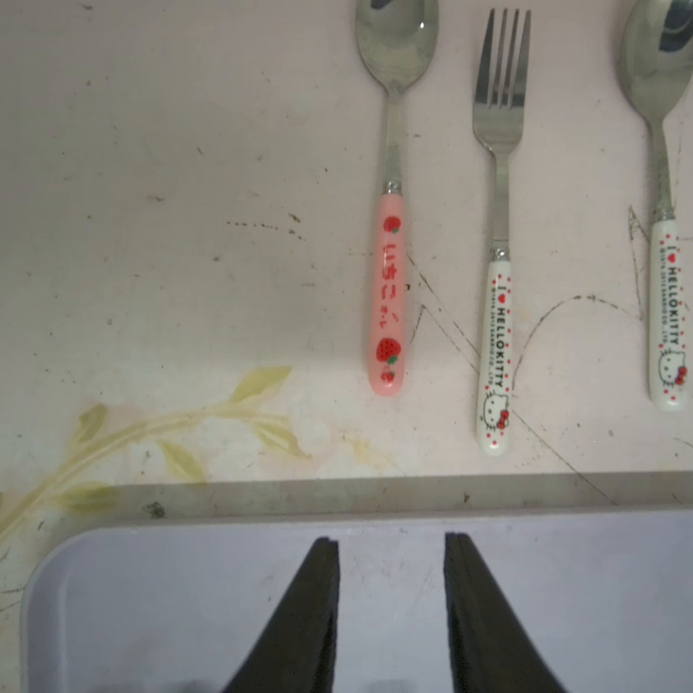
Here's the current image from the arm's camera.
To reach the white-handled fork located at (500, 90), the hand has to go right.
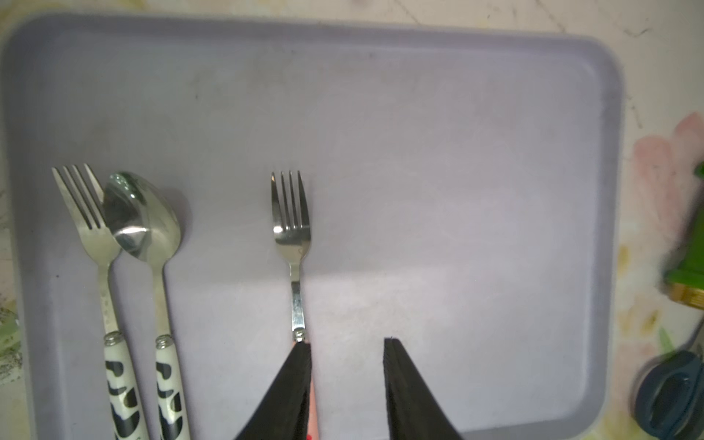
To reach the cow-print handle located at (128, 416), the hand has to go left.
